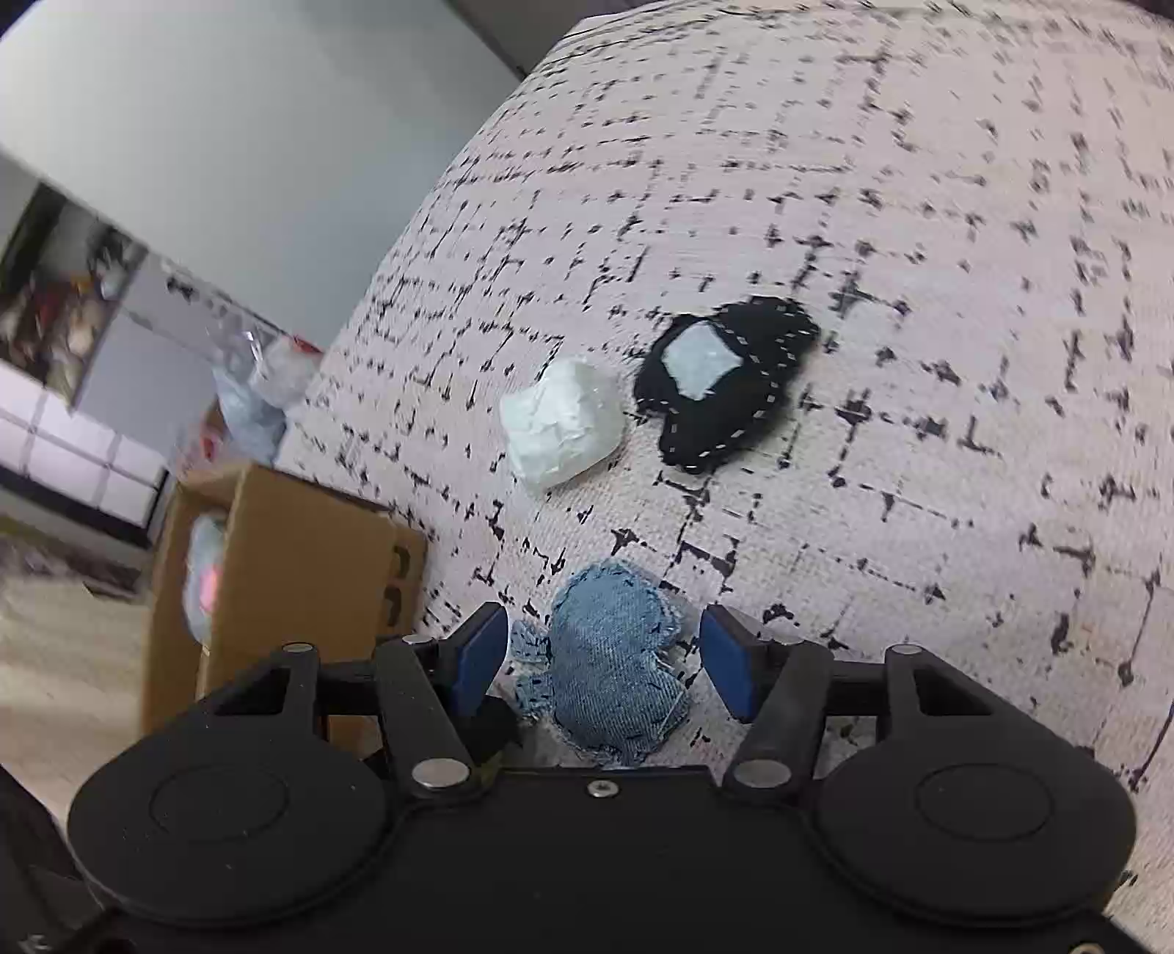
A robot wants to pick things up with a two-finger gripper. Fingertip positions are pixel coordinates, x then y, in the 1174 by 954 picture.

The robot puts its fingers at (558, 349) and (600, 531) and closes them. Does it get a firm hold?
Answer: Yes

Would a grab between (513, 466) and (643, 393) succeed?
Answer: Yes

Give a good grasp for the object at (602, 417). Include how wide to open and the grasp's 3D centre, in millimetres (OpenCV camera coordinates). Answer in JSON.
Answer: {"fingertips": [[554, 354], [595, 530]], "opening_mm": 81, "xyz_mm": [-12, -19, 204]}

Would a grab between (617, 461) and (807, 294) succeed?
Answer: No

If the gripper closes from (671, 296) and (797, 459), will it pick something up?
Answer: Yes

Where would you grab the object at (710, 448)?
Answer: [[656, 305], [783, 475]]

